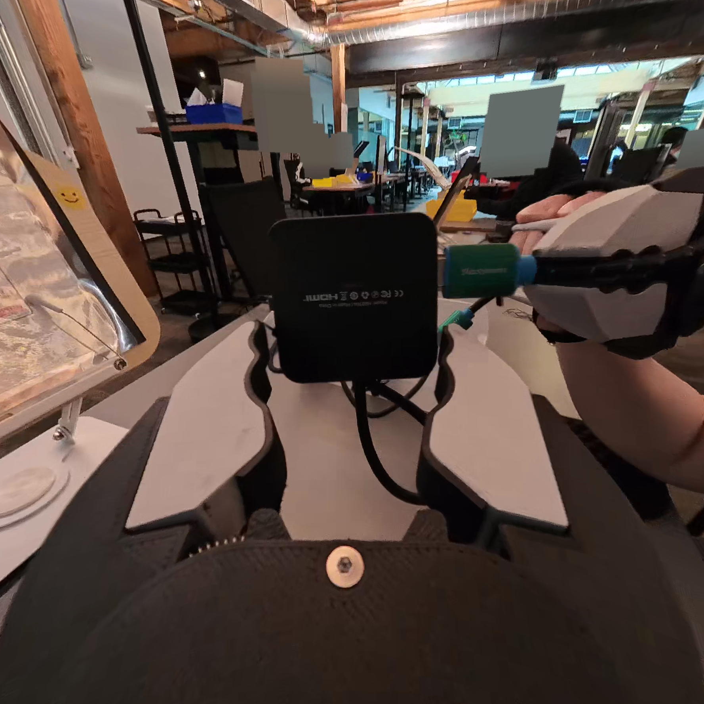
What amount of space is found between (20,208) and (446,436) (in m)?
0.425

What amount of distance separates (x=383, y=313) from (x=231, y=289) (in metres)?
2.841

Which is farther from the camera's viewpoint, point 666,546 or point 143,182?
point 143,182

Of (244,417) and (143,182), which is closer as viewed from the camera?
(244,417)

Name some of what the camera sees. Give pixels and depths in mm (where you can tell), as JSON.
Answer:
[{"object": "green plug", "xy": [481, 271], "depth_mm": 114}, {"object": "grey table", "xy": [324, 479], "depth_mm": 377}, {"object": "black cable", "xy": [367, 442]}, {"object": "black chair", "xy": [242, 228], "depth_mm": 976}, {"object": "black pole", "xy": [163, 128], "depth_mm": 1582}, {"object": "black HDMI switch", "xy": [353, 298], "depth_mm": 119}]

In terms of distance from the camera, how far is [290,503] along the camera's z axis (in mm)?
353

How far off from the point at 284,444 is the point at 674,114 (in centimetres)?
780.9

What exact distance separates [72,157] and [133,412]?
276.4 centimetres

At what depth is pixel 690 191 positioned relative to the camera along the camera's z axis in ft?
0.432

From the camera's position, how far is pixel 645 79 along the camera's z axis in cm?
475.8

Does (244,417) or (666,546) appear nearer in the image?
(244,417)

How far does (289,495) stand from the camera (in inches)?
14.22

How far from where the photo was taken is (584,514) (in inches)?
2.39

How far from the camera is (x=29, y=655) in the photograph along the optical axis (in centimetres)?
4.6

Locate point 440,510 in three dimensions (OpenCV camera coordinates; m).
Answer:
(0.020, 0.035, 0.072)

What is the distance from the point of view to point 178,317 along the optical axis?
2483 millimetres

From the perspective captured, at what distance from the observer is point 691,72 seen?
4.608m

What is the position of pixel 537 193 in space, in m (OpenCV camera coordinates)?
(1.090, -0.933, 1.842)
